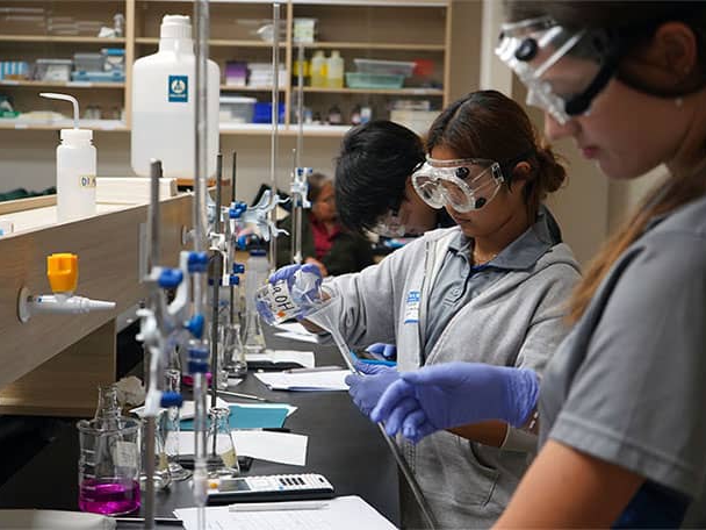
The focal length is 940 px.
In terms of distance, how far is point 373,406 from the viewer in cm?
186

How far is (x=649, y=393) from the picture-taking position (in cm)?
83

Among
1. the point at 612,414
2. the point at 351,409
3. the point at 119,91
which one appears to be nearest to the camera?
the point at 612,414

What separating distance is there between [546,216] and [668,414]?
129cm

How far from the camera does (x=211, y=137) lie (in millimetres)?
2833

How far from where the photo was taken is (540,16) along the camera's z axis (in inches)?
38.3

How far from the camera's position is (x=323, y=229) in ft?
19.6

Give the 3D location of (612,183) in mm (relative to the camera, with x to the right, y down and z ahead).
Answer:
(1573, -496, 5706)

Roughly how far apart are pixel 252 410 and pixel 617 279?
1486mm

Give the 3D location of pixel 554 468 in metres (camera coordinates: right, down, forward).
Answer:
(0.19, 0.19, 0.88)

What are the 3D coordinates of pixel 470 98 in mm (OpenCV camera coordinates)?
(258, -364, 2053)

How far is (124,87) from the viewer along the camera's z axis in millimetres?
6503

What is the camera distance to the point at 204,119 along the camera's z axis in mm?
1060

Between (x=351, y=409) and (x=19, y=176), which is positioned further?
(x=19, y=176)

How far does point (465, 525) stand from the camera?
1.88 meters

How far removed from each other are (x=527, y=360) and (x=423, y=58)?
5.19 m

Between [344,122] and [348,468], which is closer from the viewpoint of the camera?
[348,468]

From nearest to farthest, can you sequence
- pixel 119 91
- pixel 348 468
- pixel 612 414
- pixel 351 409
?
pixel 612 414 < pixel 348 468 < pixel 351 409 < pixel 119 91

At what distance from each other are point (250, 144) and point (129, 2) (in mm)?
1318

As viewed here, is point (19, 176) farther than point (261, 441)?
Yes

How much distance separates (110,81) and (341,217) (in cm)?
390

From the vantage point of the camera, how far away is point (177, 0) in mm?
6633

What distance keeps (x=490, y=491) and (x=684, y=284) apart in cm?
113
